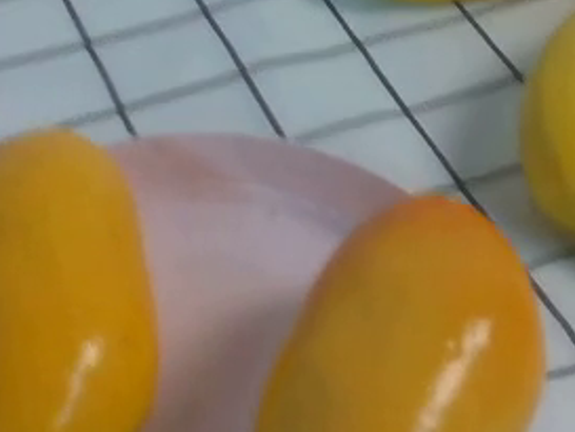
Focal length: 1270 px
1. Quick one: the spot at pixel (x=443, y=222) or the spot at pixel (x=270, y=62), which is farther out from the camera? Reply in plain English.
That would be the spot at pixel (x=270, y=62).
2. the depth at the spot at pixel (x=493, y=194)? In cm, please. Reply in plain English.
I'd estimate 43.7 cm.
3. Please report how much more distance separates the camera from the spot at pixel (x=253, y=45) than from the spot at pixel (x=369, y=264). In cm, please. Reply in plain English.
Roughly 15.6 cm farther from the camera.
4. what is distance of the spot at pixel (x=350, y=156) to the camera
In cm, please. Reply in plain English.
It's 45.1 cm away.
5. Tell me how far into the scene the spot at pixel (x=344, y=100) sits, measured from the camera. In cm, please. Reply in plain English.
About 47.3 cm from the camera.
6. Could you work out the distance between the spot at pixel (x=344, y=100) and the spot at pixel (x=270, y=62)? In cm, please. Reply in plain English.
I get 3.5 cm.
